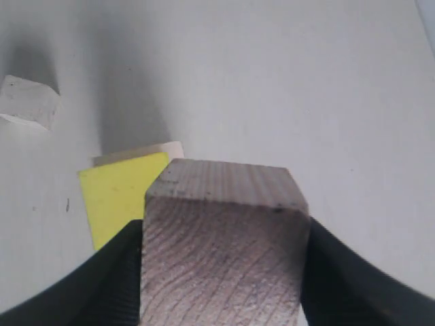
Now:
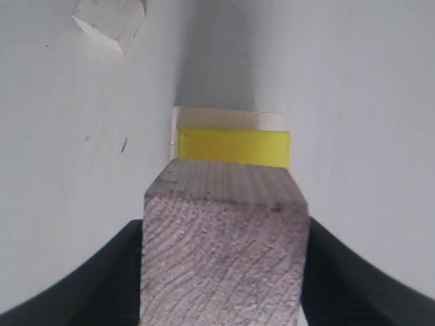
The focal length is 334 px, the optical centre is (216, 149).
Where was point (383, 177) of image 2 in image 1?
[297, 166]
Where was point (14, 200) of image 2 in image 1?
out of view
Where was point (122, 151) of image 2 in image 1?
[67, 211]
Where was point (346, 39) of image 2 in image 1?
[231, 67]
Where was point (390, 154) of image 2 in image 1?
[296, 146]
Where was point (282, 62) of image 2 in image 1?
[184, 99]
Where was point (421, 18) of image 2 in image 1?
[286, 34]
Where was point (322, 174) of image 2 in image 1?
hidden
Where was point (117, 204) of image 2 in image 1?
[74, 257]
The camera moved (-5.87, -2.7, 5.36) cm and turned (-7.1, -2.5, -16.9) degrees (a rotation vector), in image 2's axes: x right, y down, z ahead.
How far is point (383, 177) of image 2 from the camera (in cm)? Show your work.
In image 1: (297, 166)
Lens distortion: small
Corrected for the turn = (297, 166) rotated by (7.1, 2.5, 16.9) degrees = (310, 150)
Disparity in x = 310 - 383 = -73 px
Pixels from centre = 310 - 216 = 94 px
Depth = (focal length * move right - pixels from centre * move ahead) / disparity = (334 * (-5.87) - 94 * 5.36) / (-73) = (-1960.58 - 503.84) / (-73) = -2464.42 / (-73) = 33.8 cm
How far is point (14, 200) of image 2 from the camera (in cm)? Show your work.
In image 1: out of view, so can't triangulate
Depth: about 29.2 cm
